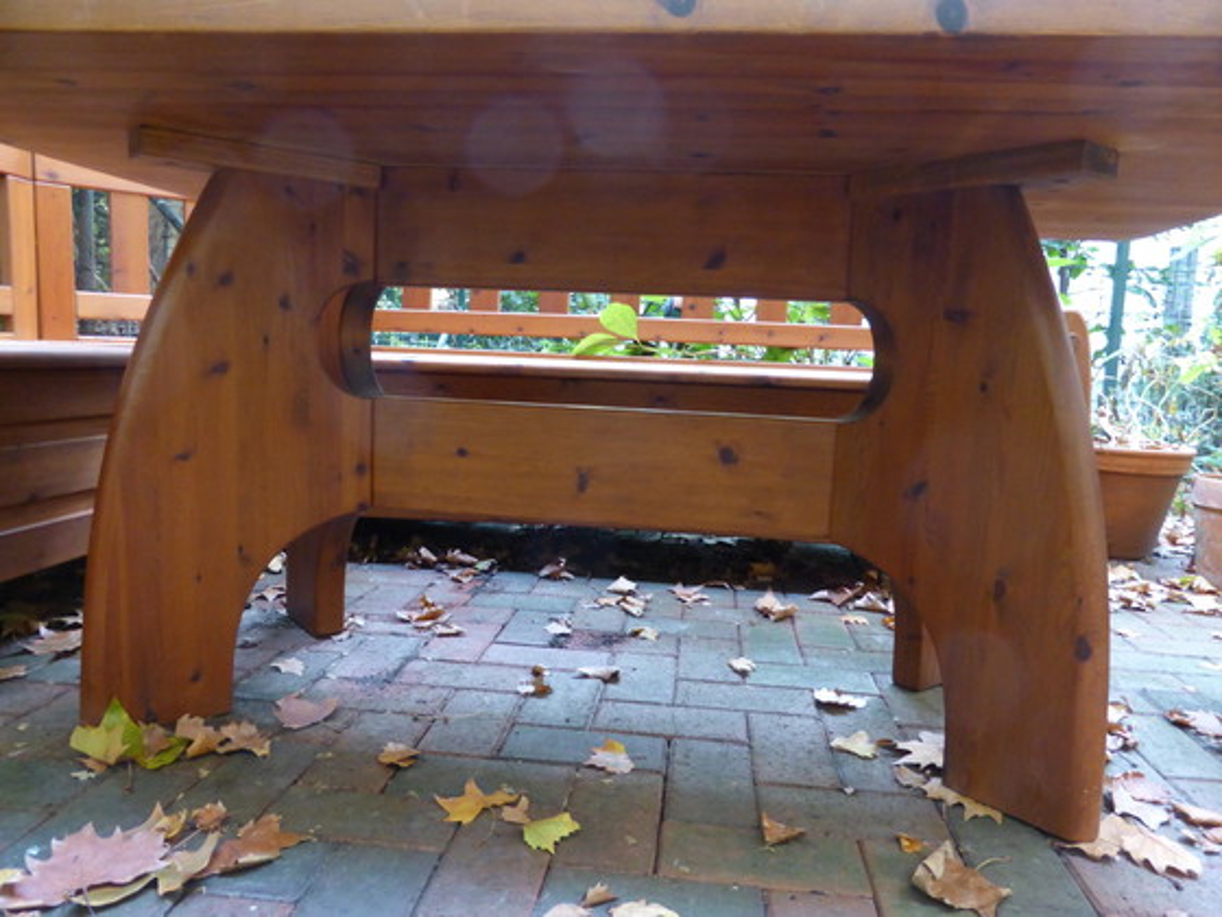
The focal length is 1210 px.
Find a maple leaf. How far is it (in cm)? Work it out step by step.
Pixel: (252, 846)
Edge pixels: (199, 872), (306, 835)
Span in pixels = sqrt((306 - 199)^2 + (872 - 835)^2) = 113 px
True span ≈ 10.7 cm
Distance = focal length * true span / span in pixels = 1210 * 10.7 / 113 = 114.6 cm
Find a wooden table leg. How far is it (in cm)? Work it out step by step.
Pixel: (985, 498)
Edge pixels: (932, 193), (1041, 826)
Span in pixels = sqrt((1041 - 932)^2 + (826 - 193)^2) = 642 px
True span ≈ 66.9 cm
Distance = focal length * true span / span in pixels = 1210 * 66.9 / 642 = 126.1 cm
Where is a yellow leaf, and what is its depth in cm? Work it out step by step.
Pixel: (472, 802)
Edge pixels: (444, 808), (516, 793)
Span in pixels = sqrt((516 - 444)^2 + (808 - 793)^2) = 74 px
True span ≈ 7.6 cm
Distance = focal length * true span / span in pixels = 1210 * 7.6 / 74 = 124.3 cm
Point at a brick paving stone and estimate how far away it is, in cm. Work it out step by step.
Pixel: (760, 859)
Edge pixels: (662, 848), (865, 874)
Span in pixels = sqrt((865 - 662)^2 + (874 - 848)^2) = 205 px
True span ≈ 19.8 cm
Distance = focal length * true span / span in pixels = 1210 * 19.8 / 205 = 116.9 cm
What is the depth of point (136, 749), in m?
1.312
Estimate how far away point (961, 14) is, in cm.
90.9
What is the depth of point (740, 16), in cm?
91.7
